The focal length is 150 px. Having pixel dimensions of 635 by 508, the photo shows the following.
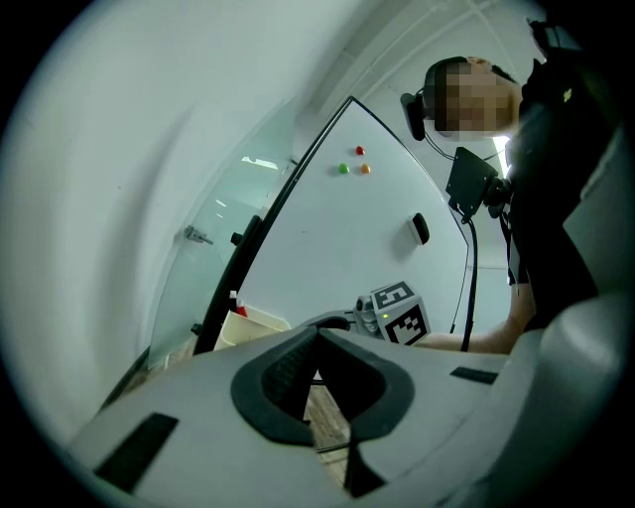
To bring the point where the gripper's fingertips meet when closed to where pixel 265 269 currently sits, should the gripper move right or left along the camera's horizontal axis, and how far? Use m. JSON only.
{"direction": "left", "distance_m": 0.110}

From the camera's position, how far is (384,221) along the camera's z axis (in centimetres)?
41.3

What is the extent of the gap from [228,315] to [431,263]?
691 millimetres

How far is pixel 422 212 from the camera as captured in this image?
19.76 inches

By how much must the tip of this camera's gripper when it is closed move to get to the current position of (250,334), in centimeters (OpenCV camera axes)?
(-12.2, 8.6, 11.5)

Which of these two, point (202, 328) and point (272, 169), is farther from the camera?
point (272, 169)

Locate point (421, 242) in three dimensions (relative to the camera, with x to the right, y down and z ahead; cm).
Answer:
(36.8, -3.8, 46.9)

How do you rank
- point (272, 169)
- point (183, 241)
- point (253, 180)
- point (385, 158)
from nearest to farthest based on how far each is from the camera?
1. point (385, 158)
2. point (183, 241)
3. point (253, 180)
4. point (272, 169)

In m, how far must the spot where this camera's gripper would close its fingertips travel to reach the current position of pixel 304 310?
0.222

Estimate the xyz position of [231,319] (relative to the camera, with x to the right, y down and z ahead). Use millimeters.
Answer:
(-136, 107, 209)

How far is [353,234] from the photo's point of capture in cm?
36.9

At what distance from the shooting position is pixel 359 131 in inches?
15.20

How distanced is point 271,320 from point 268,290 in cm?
6.3

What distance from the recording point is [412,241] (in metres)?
0.471

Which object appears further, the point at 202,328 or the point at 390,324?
the point at 202,328

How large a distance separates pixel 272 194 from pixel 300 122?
4.090 ft

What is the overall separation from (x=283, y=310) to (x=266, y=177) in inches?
57.03

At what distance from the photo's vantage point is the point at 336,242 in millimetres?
349

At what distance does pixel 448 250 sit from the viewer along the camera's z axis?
24.16 inches

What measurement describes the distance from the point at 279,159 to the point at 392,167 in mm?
1419

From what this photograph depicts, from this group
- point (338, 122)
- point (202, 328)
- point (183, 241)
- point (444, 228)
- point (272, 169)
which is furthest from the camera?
point (272, 169)

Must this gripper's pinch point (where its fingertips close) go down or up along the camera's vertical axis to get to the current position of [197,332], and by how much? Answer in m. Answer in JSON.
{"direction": "down", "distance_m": 0.101}

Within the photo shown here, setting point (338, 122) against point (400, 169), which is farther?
point (400, 169)

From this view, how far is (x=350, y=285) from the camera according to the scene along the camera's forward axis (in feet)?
1.199

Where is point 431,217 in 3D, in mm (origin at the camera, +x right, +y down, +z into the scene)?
(477, -149, 534)

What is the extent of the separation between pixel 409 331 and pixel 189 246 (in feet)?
3.388

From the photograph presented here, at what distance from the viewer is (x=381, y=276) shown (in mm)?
409
